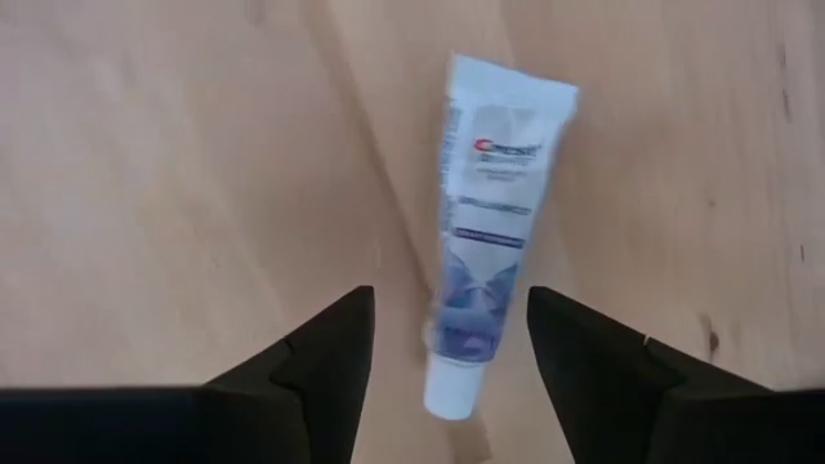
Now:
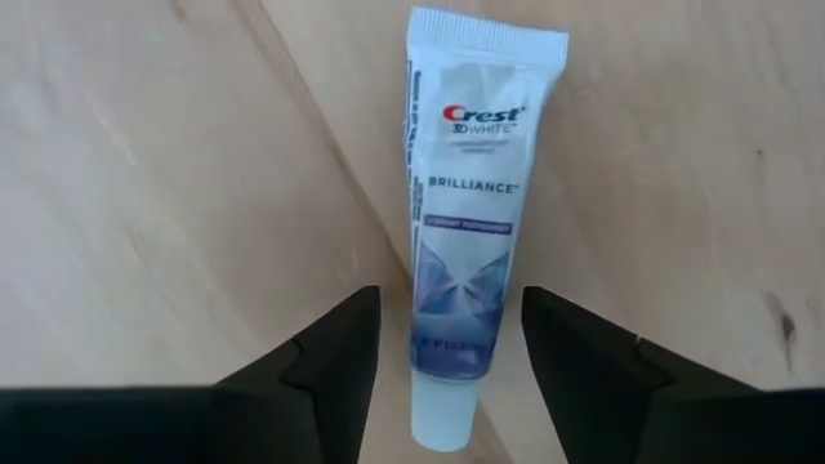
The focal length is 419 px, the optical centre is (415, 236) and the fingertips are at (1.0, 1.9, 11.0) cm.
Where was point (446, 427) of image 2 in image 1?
[454, 400]
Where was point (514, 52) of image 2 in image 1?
[536, 99]
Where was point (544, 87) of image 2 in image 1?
[556, 130]
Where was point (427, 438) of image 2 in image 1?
[437, 408]
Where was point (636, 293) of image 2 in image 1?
[606, 302]
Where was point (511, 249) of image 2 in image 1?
[519, 260]
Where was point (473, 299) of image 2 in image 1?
[489, 298]
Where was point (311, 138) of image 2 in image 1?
[354, 140]
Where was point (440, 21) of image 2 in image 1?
[479, 69]
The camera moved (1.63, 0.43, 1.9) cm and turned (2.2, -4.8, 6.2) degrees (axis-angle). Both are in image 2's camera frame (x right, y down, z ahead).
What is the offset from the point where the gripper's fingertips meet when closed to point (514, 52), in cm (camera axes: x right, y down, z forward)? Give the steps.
In image 1: (536, 99)
Lens distortion: small
With the camera's turn undone = (536, 99) rotated by (-2.2, 4.8, -6.2) degrees = (558, 99)
Parallax in y = 99 - 52 = 47 px
Pixels from centre = 99 - 236 = -137 px
Depth = (focal length × move down - pixels from centre × move ahead) / parallax = (419 × 0.43 - (-137) × 1.9) / 47 = (180.17 - (-260.3)) / 47 = 440.47 / 47 = 9.4 cm
Right of the camera = (x - centre x) × depth / focal length = (514 - 415) × 9.4 / 419 = 2.2 cm
Down from the camera = (y - centre y) × depth / focal length = (52 - 236) × 9.4 / 419 = -4.1 cm
From the fingertips = (right, down, depth) - fingertips = (2.2, -4.1, 9.4) - (1.0, 1.9, 11.0) = (1.2, -6.0, -1.6) cm
Between the fingers? no
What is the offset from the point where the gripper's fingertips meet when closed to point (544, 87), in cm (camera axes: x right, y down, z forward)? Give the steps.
In image 1: (556, 130)
Lens distortion: small
With the camera's turn undone = (556, 130) rotated by (-2.2, 4.8, -6.2) degrees = (583, 127)
Parallax in y = 127 - 87 = 40 px
Pixels from centre = 127 - 236 = -109 px
Depth = (focal length × move down - pixels from centre × move ahead) / parallax = (419 × 0.43 - (-109) × 1.9) / 40 = (180.17 - (-207.1)) / 40 = 387.27 / 40 = 9.7 cm
Right of the camera = (x - centre x) × depth / focal length = (544 - 415) × 9.7 / 419 = 3.0 cm
Down from the camera = (y - centre y) × depth / focal length = (87 - 236) × 9.7 / 419 = -3.4 cm
From the fingertips = (right, down, depth) - fingertips = (3.0, -3.4, 9.7) - (1.0, 1.9, 11.0) = (2.0, -5.3, -1.3) cm
Between the fingers? no
